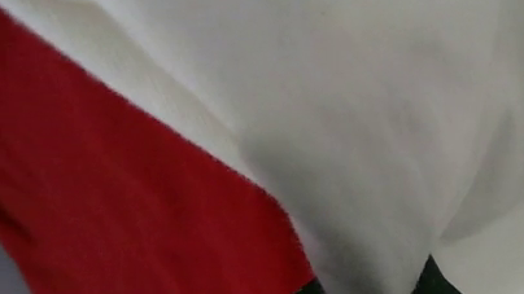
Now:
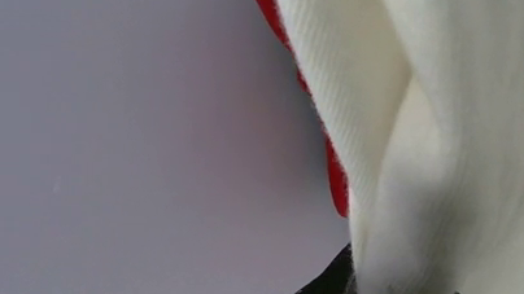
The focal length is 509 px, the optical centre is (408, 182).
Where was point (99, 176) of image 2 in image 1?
out of view
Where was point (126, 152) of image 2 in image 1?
out of view
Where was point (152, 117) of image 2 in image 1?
out of view
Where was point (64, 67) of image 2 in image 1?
out of view
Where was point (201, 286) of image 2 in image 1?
out of view
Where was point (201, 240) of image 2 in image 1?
out of view
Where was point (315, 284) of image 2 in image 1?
on the gripper
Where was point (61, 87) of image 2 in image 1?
out of view
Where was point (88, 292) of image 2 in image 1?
out of view
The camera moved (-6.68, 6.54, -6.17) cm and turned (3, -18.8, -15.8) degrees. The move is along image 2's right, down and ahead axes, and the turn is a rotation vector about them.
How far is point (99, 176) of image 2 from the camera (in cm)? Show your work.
Same point in image 1: out of view, so can't triangulate
Estimated depth ≈ 36.3 cm
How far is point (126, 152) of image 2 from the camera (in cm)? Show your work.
Same point in image 1: out of view, so can't triangulate
Estimated depth ≈ 37.5 cm
